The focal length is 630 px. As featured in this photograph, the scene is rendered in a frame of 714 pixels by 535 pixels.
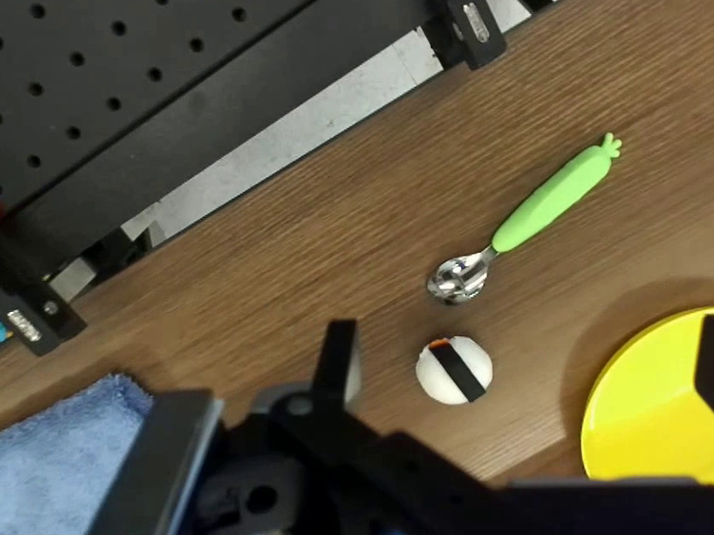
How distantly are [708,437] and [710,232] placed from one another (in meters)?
0.159

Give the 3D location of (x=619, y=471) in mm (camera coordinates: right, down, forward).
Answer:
(195, 152, 446)

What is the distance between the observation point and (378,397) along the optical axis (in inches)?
17.35

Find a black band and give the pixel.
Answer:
[455, 369]

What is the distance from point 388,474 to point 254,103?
11.89 inches

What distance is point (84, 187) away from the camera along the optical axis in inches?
14.69

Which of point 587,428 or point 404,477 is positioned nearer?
point 404,477

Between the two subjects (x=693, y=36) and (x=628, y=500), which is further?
(x=693, y=36)

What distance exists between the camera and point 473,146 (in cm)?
37.8

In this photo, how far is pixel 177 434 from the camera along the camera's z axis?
10.7cm

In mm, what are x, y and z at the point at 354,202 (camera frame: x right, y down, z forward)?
(-1, -41, 392)

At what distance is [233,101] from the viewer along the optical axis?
1.173ft

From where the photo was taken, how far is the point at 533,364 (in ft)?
1.416

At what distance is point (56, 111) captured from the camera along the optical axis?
1.147 ft

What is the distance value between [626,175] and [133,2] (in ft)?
0.971

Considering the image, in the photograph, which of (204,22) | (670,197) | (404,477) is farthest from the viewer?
(670,197)

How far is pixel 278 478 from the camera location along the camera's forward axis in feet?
0.372

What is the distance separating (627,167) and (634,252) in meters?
0.059
